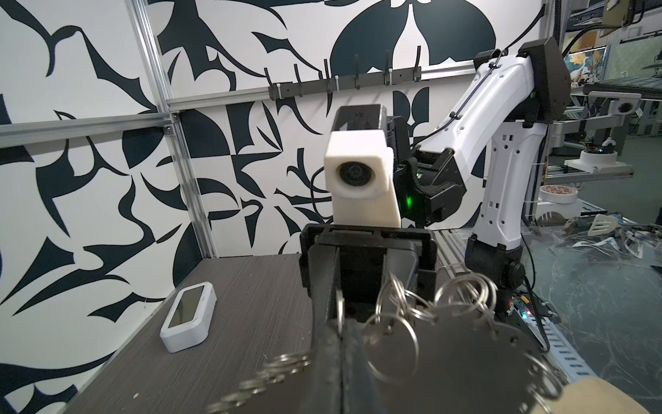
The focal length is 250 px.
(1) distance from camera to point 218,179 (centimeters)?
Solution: 79 centimeters.
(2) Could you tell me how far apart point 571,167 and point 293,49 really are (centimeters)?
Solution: 131 centimeters.
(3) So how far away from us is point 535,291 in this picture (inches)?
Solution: 20 inches.
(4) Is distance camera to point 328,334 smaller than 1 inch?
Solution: Nope.
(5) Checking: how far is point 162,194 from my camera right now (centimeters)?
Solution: 71 centimeters.
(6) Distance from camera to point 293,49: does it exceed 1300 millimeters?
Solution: Nope.
